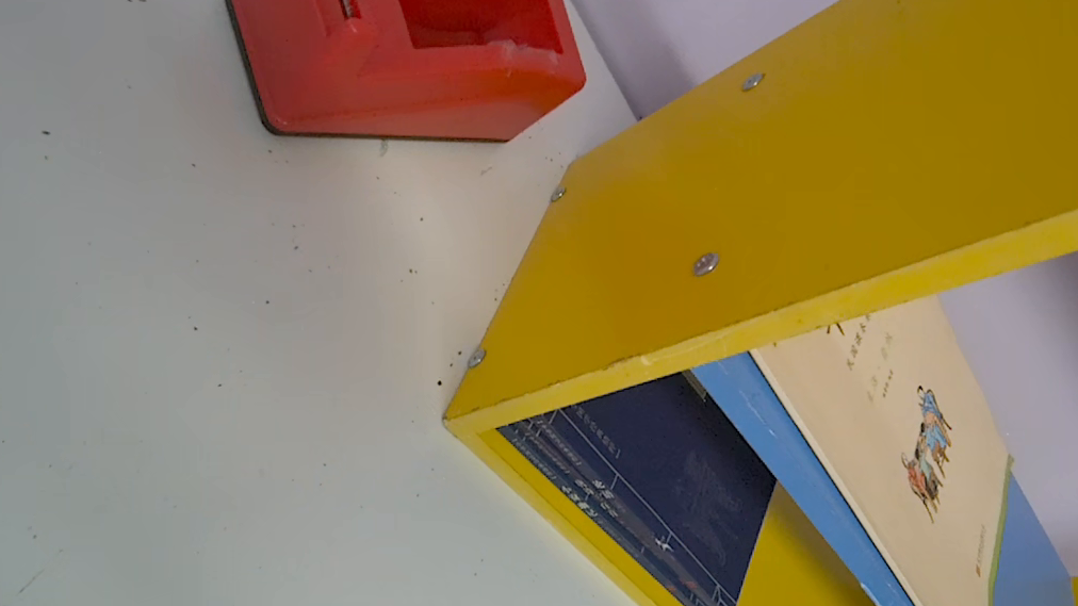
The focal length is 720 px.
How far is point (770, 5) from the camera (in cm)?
49.7
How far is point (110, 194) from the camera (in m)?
0.26
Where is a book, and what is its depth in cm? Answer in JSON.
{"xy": [649, 460], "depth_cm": 38.9}
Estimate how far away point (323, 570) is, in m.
0.28
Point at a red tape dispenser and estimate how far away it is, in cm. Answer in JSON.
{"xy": [386, 48], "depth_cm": 30.2}
